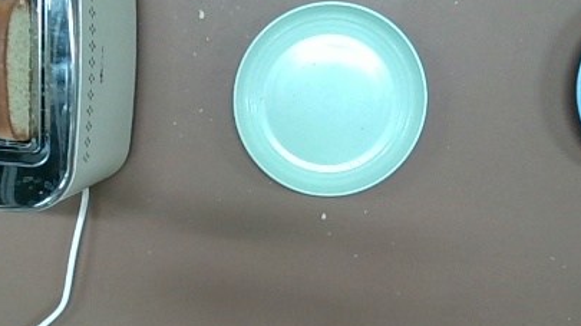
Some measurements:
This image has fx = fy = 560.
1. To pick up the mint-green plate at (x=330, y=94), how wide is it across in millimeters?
198 mm
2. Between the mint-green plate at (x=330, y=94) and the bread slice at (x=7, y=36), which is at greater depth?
The mint-green plate
